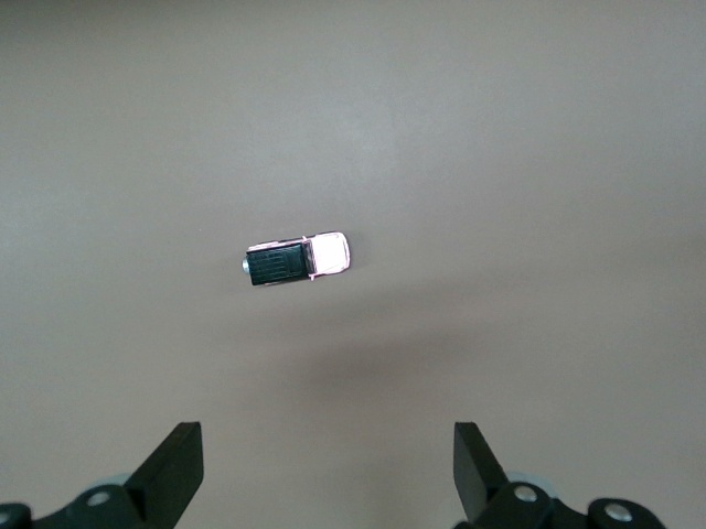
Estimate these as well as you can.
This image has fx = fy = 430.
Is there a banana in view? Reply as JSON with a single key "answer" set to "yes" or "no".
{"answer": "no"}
From the wrist camera, does the toy at (297, 259) show up left or right of the gripper?
left
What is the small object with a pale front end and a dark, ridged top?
It is a toy car.
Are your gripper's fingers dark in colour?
Yes, they are.
Find the gripper-frame vertical offset from the pointing axis to the toy at (297, 259). [millimetres] Leave out the unit. Count down as positive.
-42
Teleop check — nudging the hand 200 millimetres forward, would it still be short of the toy at (297, 259)?
yes
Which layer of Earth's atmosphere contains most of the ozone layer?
The stratosphere
